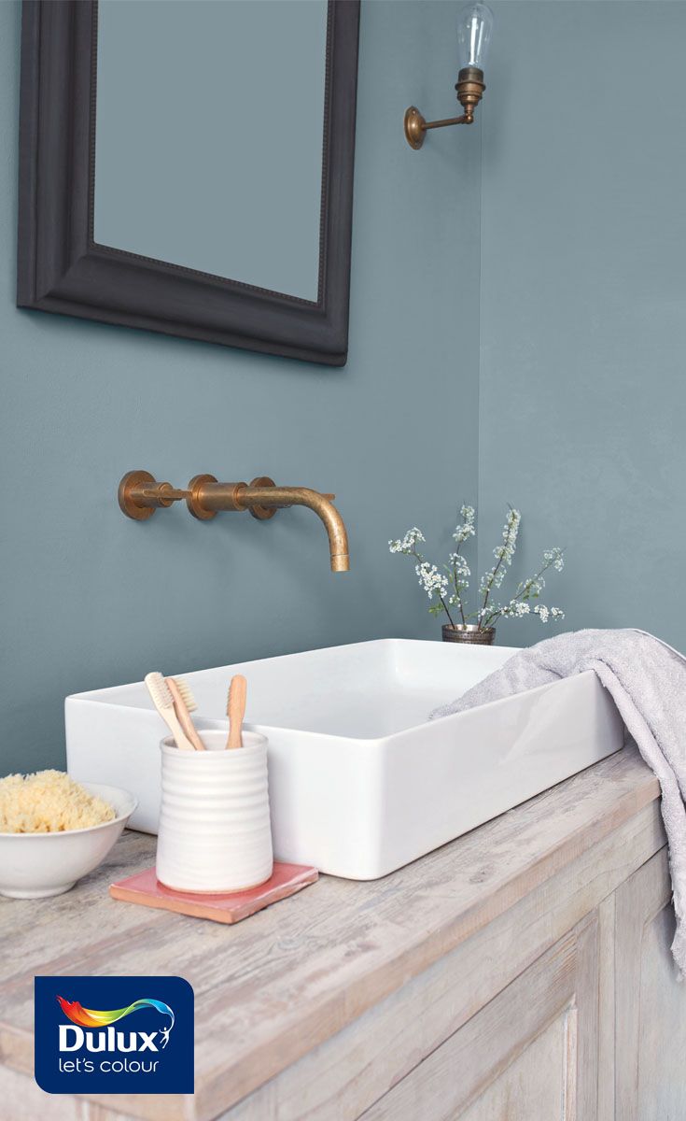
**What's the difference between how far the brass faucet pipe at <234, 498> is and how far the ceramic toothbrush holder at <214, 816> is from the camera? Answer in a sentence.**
The depth of the brass faucet pipe at <234, 498> minus the depth of the ceramic toothbrush holder at <214, 816> comes out to 43 cm.

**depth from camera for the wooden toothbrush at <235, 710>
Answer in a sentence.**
The distance from the camera to the wooden toothbrush at <235, 710> comes out to 110 cm.

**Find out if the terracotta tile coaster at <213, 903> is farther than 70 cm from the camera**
Yes.

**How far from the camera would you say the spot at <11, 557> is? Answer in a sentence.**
The image puts the spot at <11, 557> at a depth of 134 cm.

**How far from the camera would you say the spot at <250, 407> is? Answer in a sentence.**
The spot at <250, 407> sits 163 cm from the camera.

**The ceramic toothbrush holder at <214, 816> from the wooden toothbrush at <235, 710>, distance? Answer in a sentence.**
The distance of the ceramic toothbrush holder at <214, 816> from the wooden toothbrush at <235, 710> is about 8 cm.

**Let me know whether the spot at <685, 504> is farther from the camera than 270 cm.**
No.

